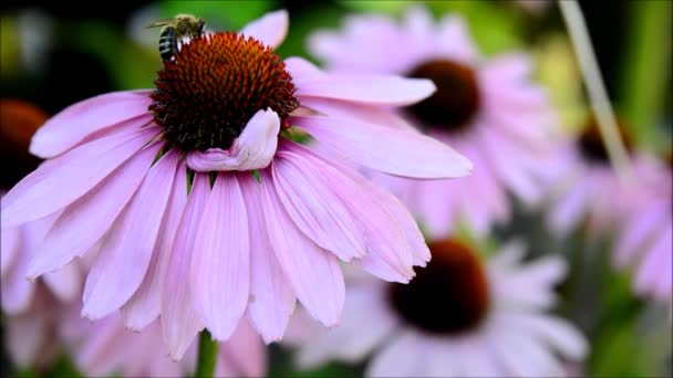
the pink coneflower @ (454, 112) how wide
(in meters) ~0.093 meters
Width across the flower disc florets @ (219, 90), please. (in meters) ~0.030 meters
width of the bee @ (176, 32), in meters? ~0.005 meters
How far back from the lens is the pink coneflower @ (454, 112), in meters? ~0.516 meters
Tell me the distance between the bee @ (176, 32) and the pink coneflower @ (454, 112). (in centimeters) ~21.4 centimeters
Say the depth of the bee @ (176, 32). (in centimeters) ~31.8 centimeters
